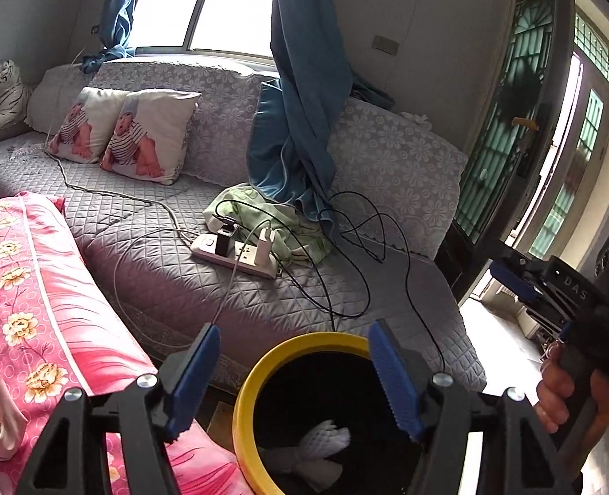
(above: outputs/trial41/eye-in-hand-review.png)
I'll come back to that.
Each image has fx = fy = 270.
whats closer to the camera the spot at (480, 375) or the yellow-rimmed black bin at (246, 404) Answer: the yellow-rimmed black bin at (246, 404)
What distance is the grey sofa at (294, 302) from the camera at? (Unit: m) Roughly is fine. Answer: roughly 0.54 meters
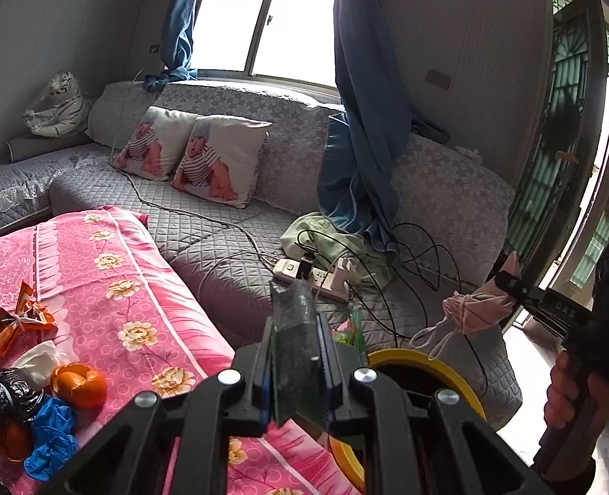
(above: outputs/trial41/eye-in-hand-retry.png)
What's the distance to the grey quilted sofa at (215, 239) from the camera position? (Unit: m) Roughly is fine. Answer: roughly 0.77 meters
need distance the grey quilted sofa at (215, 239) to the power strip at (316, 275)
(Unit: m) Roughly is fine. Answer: roughly 0.32 meters
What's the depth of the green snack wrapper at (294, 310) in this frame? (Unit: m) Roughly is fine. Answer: roughly 0.11 meters
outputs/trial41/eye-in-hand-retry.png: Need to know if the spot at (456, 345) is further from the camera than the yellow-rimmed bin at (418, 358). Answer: yes
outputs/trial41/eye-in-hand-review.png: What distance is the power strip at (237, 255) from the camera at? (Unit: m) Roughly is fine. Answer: roughly 0.58 meters
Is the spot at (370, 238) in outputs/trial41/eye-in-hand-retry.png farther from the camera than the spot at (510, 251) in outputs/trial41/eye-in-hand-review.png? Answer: yes
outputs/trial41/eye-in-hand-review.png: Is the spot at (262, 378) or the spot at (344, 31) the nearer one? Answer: the spot at (262, 378)
